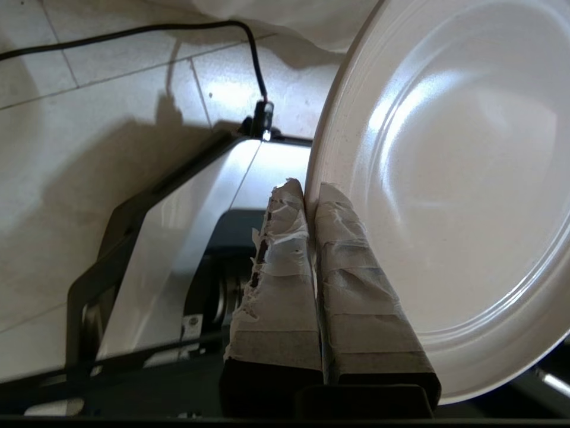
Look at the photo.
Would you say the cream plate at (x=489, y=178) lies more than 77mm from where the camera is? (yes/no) Yes.
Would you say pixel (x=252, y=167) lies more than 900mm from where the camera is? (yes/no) No.
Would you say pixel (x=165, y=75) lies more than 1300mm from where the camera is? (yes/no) No.
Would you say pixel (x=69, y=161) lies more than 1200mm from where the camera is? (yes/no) No.
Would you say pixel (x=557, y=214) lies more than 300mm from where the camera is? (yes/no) No.
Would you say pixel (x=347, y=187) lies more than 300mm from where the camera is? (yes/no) No.
